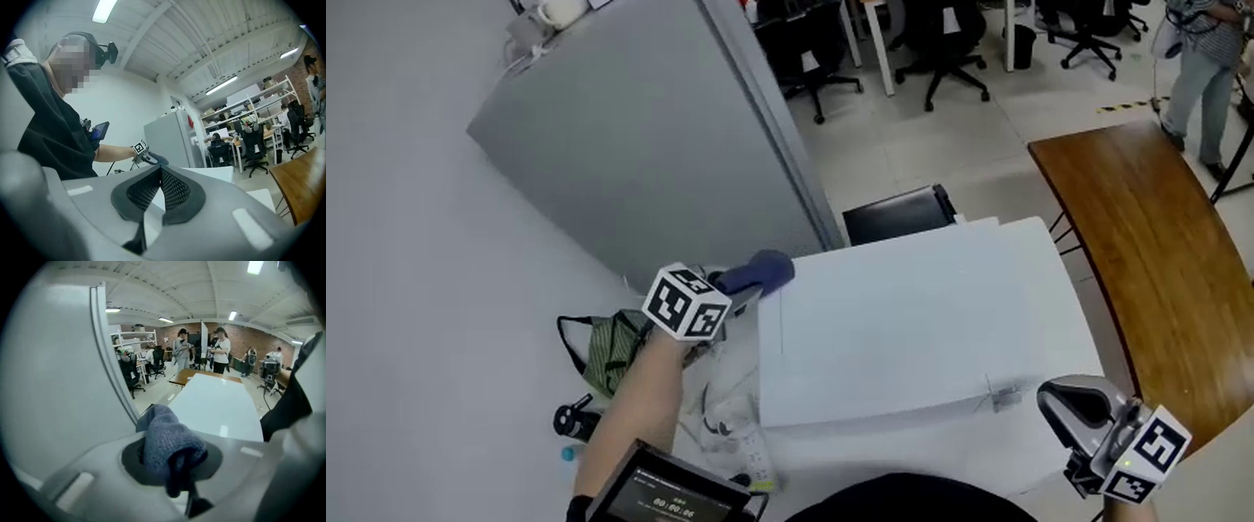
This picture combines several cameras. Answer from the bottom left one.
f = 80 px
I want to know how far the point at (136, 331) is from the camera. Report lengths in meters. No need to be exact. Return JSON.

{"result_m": 2.66}

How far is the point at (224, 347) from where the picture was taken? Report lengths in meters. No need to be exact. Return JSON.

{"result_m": 1.29}

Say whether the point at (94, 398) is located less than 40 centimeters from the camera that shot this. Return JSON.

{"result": true}

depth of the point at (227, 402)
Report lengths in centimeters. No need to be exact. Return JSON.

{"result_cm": 22}

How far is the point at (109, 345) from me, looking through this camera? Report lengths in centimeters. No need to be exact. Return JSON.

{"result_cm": 22}

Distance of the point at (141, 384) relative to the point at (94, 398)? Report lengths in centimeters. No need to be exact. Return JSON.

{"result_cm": 237}

